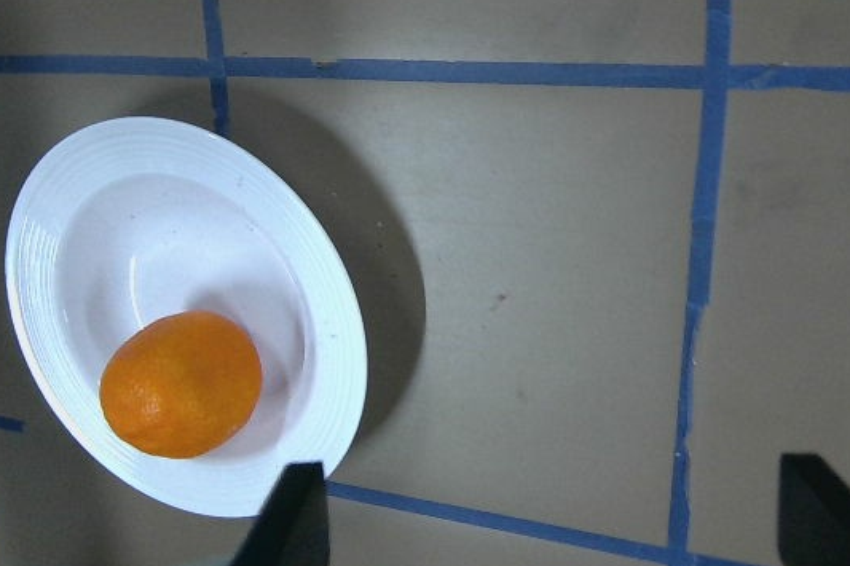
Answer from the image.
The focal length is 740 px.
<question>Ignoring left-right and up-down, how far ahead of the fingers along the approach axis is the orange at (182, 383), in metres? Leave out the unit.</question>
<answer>0.192</answer>
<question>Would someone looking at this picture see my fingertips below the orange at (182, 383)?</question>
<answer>yes</answer>
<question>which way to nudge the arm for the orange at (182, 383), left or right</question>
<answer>left</answer>
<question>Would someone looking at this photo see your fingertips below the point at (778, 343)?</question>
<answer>yes</answer>
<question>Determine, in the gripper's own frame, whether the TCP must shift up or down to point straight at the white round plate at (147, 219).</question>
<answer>up</answer>
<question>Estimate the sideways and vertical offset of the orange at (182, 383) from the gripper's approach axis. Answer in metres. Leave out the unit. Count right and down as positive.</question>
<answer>-0.162, 0.049</answer>
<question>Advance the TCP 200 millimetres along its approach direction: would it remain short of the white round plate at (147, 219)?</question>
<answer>yes</answer>
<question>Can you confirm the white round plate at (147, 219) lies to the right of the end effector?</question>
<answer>no</answer>
